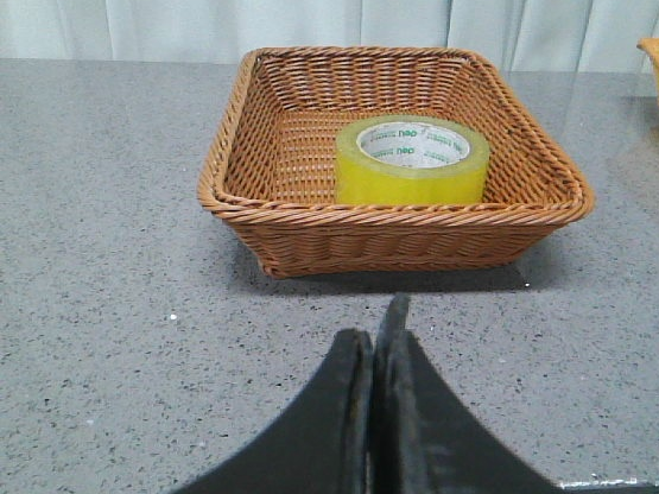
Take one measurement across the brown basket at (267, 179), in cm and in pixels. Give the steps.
True span: about 24.3 cm
Edges: (204, 166), (560, 150)
Apparent span = sqrt((560 - 204)^2 + (166 - 150)^2) = 356 px
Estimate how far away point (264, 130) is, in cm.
51.3
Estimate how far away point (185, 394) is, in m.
0.296
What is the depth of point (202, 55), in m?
0.756
